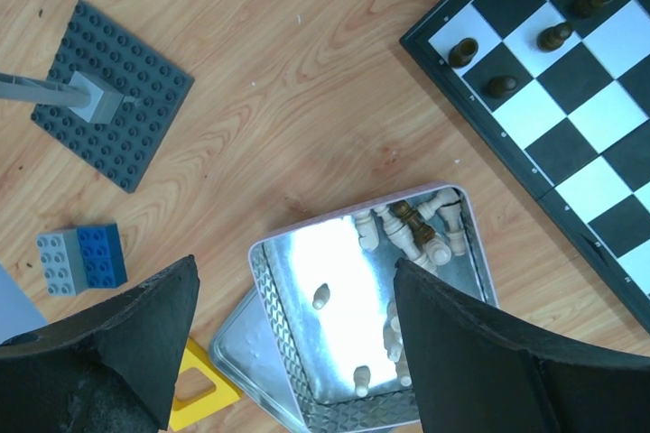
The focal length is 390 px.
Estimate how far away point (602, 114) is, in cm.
27.0
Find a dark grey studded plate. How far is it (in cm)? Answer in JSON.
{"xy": [102, 51], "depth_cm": 35.4}
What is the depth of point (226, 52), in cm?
33.9
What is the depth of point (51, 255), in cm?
37.6
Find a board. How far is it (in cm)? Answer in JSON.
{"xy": [578, 133], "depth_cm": 27.6}
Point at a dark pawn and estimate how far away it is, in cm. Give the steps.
Position in the image: (463, 51)
Edge pixels: (451, 65), (476, 40)
Size in pixels = √((476 - 451)² + (65 - 40)²) = 35 px
Physical size ≈ 2.4 cm
Distance = focal length × physical size / size in pixels = 390 × 2.4 / 35 = 26.7 cm
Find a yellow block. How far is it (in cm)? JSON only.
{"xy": [192, 409], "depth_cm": 40.9}
